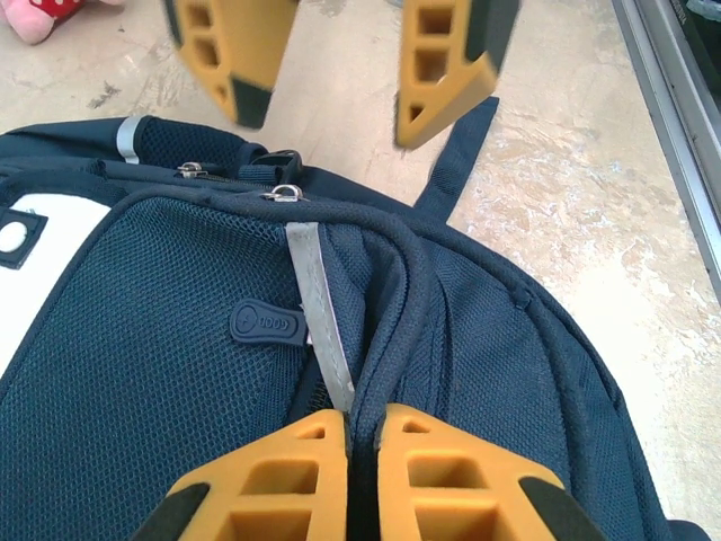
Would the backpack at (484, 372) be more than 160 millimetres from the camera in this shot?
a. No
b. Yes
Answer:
a
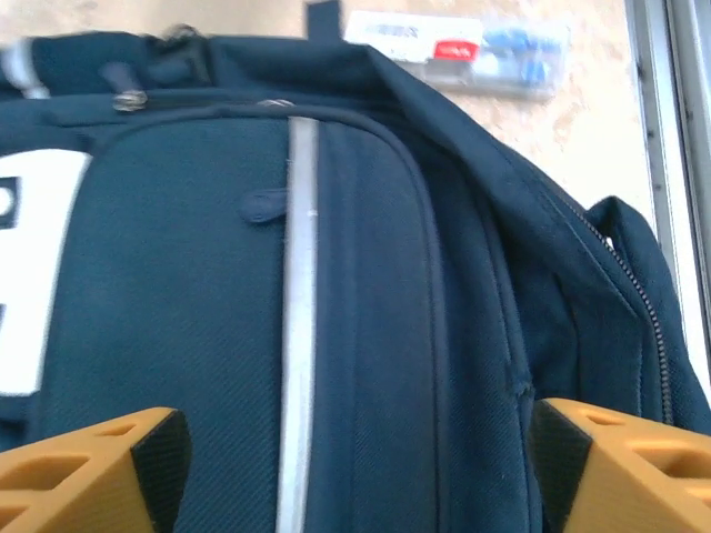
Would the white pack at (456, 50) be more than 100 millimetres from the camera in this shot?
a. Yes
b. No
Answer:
a
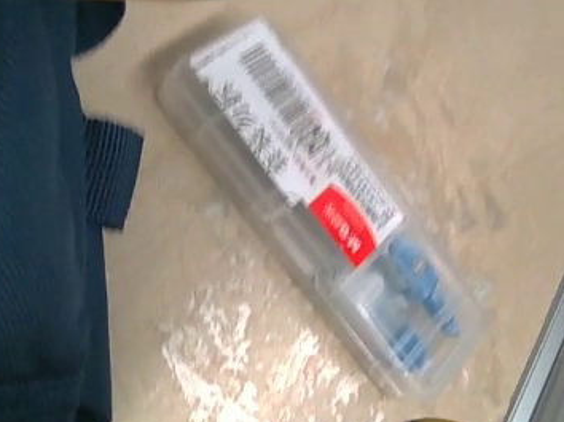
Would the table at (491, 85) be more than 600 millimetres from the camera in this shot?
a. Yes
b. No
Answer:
b
